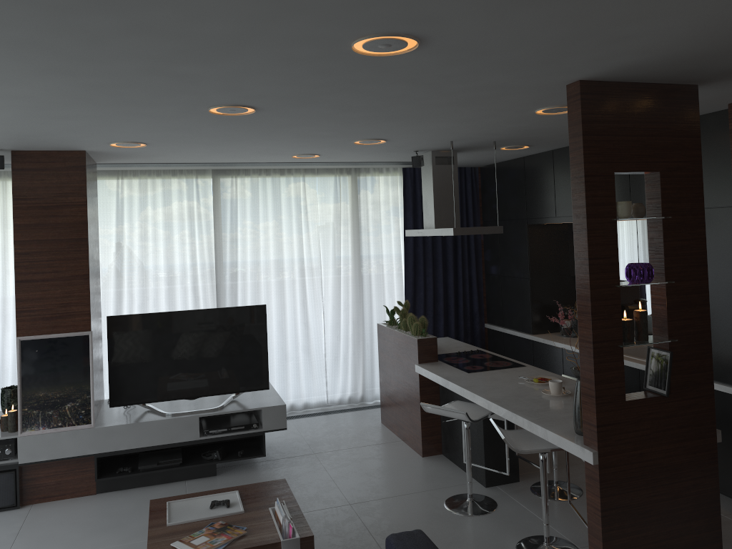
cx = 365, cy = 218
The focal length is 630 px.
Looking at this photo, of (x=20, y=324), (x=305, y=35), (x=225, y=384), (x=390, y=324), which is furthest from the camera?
(x=390, y=324)

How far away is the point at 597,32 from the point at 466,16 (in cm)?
57

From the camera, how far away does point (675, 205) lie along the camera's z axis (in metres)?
3.21

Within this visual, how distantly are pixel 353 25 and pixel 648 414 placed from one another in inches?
93.7

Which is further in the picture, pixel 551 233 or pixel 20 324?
pixel 551 233

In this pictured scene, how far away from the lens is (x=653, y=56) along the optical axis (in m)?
2.70

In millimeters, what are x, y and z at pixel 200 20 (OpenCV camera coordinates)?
(-529, -632, 2018)

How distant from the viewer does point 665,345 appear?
320cm

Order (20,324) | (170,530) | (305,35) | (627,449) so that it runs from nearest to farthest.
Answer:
1. (305,35)
2. (627,449)
3. (170,530)
4. (20,324)

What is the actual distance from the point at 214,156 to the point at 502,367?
294cm

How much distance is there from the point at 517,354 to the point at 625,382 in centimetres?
162

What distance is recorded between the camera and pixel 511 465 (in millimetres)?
4562

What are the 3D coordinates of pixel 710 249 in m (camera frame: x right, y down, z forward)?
(2.30, 0.21, 4.21)

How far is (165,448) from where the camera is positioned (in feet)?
17.1

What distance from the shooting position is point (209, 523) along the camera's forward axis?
3.36 m

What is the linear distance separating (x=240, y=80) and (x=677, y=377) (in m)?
2.58

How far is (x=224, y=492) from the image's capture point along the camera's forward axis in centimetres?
377

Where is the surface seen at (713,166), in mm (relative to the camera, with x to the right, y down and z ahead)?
(2293, -343, 4172)

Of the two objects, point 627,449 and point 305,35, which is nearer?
point 305,35

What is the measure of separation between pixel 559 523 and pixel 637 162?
231cm

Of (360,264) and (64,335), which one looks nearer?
(64,335)

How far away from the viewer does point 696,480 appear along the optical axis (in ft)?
10.5

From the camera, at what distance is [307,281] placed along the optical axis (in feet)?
22.1
